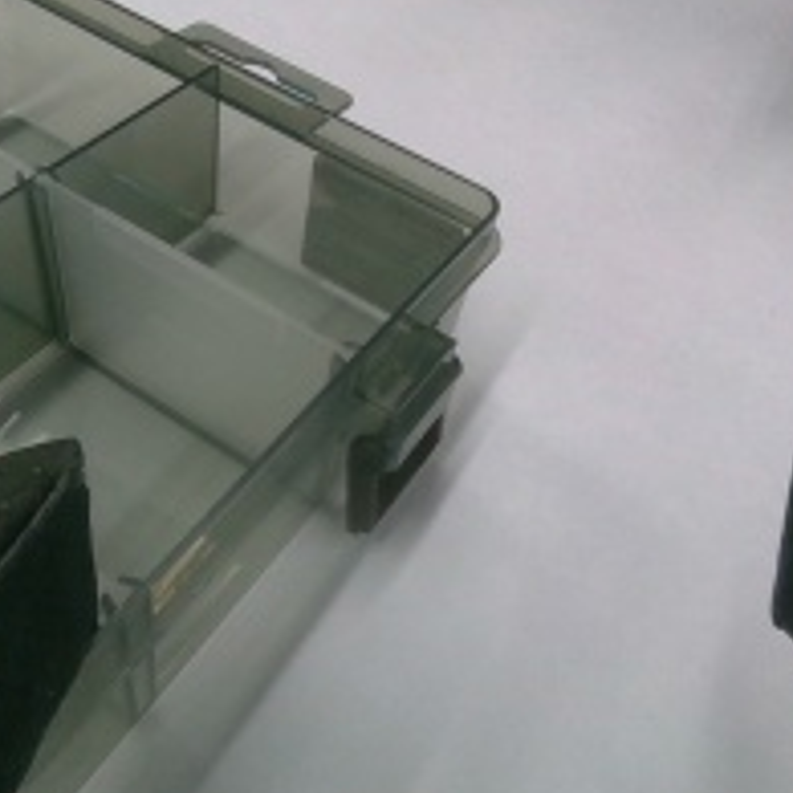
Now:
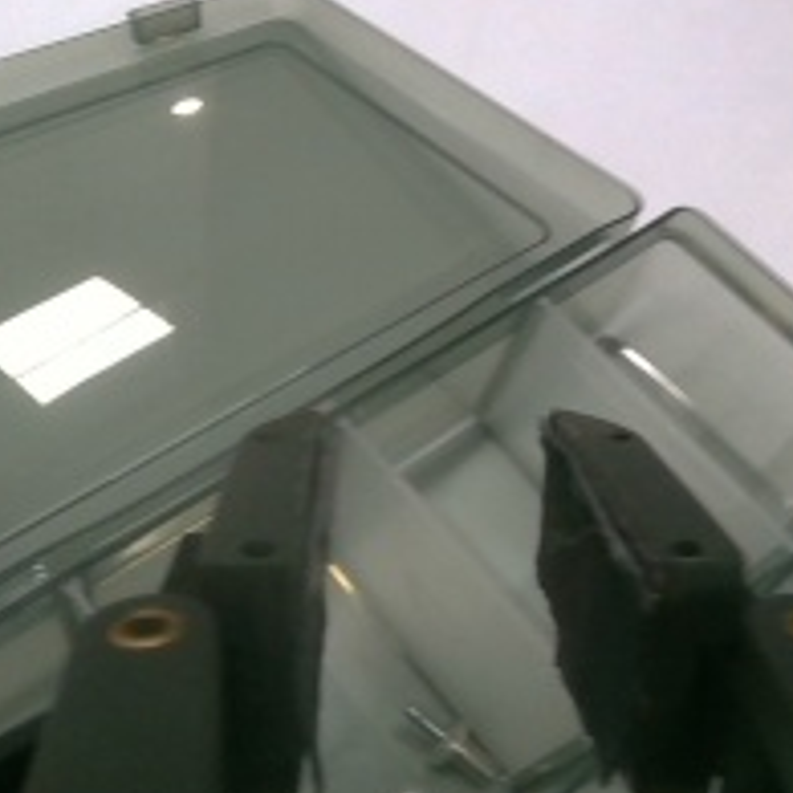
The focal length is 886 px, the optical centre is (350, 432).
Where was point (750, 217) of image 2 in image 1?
[189, 8]
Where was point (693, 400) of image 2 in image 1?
hidden
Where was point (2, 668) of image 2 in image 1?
out of view
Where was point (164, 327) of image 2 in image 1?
out of view
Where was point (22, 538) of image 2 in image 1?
out of view
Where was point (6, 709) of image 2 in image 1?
out of view
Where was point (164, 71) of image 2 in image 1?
out of view
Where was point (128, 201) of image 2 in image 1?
out of view
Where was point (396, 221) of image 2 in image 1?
out of view
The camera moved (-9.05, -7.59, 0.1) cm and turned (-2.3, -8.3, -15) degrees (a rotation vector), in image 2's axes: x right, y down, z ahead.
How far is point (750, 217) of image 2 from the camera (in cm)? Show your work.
Match in image 1: (189, 8)
Lens distortion: small
Corrected for the turn = (189, 8) rotated by (2.3, 8.3, 15) degrees = (437, -44)
Disparity in x = 437 - 750 = -313 px
Pixels from centre = 437 - 350 = 87 px
Depth = (focal length × move right - pixels from centre × move ahead) / disparity = (886 × (-9.05) - 87 × 0.1) / (-313) = (-8018.3 - 8.7) / (-313) = -8027 / (-313) = 25.6 cm
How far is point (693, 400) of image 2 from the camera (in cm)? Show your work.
Match in image 1: hidden, so can't triangulate
Depth by eye ≈ 20.9 cm
